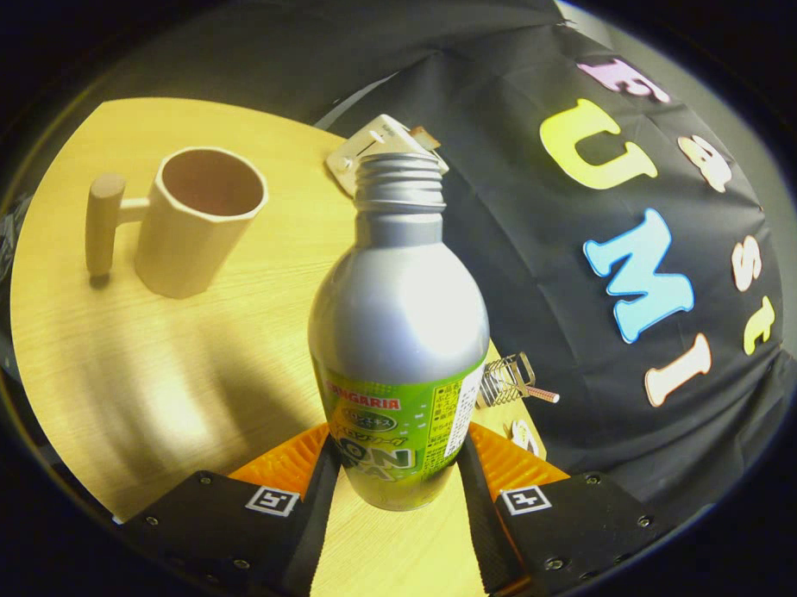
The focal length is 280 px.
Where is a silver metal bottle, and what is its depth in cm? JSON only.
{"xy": [398, 321], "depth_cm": 7.4}
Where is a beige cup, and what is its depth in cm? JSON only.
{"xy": [203, 202], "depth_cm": 20.1}
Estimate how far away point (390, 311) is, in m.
0.074
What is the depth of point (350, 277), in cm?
7.9
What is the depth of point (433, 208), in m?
0.078
